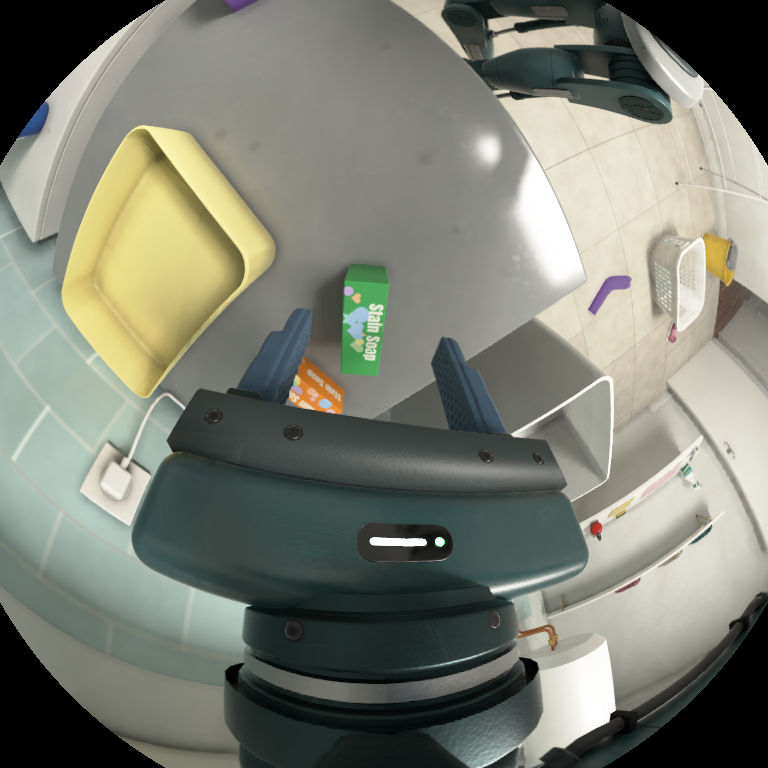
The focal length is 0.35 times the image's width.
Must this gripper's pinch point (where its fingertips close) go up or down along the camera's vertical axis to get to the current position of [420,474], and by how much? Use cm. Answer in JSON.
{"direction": "down", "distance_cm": 4.8}

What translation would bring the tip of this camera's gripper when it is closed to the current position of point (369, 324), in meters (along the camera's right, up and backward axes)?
(-0.007, 0.022, -0.065)

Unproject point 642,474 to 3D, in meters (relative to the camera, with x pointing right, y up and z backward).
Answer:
(2.295, -0.803, -1.466)

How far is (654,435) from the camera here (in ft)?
5.046

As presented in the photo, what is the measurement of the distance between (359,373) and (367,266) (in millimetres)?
101

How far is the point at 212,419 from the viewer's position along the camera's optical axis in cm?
5.4

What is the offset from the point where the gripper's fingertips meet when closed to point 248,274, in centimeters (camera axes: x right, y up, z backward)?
(-9.8, 5.7, -2.3)

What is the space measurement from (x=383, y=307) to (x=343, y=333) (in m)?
0.041

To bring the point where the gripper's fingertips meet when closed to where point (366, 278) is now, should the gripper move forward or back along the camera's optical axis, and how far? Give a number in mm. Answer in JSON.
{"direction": "forward", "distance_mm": 50}

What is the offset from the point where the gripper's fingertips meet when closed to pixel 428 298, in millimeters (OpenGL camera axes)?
(51, 62, -113)

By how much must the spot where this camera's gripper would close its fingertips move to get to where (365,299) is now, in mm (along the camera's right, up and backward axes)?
(-10, 40, -51)

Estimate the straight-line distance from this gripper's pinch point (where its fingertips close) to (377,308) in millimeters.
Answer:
66

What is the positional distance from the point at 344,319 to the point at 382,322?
0.103 feet

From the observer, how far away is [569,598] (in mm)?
1294

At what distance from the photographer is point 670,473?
1.096 metres

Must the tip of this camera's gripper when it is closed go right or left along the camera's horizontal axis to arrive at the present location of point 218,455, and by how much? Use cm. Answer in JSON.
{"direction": "left", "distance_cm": 3.0}

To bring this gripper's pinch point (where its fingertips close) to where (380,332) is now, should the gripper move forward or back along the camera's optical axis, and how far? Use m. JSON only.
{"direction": "forward", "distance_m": 0.070}

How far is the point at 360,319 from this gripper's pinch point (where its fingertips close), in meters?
0.069

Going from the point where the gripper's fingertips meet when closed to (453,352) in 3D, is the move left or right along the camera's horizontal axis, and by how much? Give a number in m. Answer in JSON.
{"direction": "right", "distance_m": 0.042}

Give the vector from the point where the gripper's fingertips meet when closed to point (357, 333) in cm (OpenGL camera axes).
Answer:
(-1.7, 1.6, -7.0)
